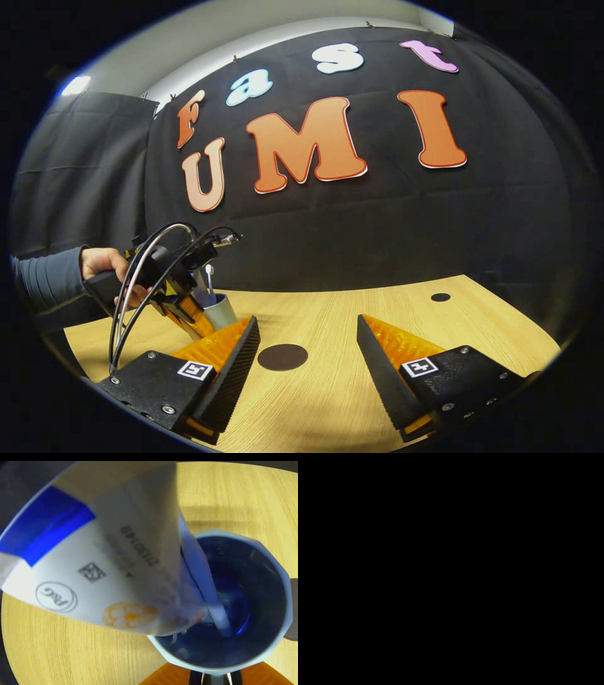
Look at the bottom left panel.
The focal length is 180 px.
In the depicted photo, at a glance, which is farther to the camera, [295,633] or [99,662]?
[99,662]

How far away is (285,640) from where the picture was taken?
0.660 ft

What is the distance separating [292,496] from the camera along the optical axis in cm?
28.1

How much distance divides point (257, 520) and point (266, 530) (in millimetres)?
32

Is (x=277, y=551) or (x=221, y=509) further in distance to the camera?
(x=221, y=509)

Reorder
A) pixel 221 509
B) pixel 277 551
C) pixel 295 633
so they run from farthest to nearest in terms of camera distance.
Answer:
pixel 221 509 > pixel 277 551 > pixel 295 633

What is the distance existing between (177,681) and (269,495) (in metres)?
0.447

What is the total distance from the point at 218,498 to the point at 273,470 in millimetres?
245

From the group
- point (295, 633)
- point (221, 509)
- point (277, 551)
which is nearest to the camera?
point (295, 633)

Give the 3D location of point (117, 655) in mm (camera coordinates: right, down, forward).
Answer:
(-75, 170, 296)

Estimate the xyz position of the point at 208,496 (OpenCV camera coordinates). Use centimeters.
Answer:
(11.8, -19.8, 34.1)

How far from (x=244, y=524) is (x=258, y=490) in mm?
142

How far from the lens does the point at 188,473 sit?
1.288ft

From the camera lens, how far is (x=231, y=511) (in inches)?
12.24

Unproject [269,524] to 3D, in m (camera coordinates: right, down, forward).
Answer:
(0.235, -0.121, 0.276)

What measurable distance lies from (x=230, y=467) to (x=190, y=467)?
0.378ft

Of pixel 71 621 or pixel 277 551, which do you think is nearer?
pixel 277 551

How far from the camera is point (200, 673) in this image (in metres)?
0.087

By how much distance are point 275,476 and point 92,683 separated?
29.40 inches

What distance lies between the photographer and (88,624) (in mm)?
338

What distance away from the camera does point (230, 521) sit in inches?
11.90

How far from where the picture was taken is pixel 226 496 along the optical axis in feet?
1.080

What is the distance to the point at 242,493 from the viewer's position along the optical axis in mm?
322
